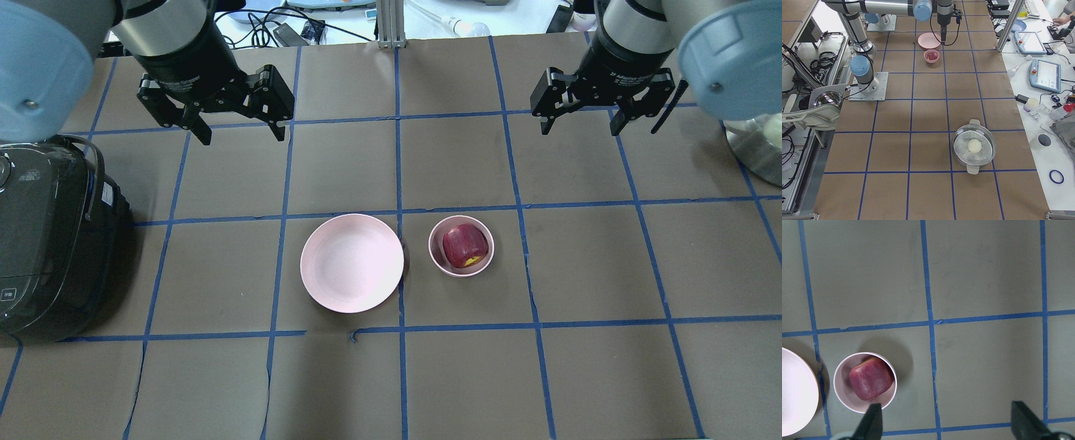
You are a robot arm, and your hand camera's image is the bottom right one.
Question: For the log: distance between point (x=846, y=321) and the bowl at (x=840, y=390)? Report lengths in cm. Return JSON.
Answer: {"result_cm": 13.9}

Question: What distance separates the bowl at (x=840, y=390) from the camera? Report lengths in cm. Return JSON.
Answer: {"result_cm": 40.6}

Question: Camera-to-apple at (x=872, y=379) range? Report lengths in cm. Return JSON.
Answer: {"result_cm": 38.5}

